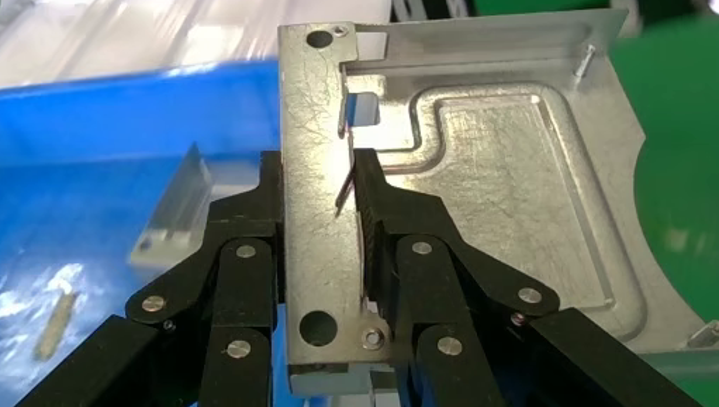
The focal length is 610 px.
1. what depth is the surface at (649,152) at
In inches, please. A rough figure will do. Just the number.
26
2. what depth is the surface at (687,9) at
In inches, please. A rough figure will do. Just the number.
51
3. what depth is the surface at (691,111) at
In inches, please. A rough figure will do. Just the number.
27
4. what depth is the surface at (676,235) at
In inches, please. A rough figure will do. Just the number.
23
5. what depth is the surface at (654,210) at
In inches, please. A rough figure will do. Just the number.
24
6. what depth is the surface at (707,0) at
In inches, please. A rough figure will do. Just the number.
50
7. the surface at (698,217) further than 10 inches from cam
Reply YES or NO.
YES
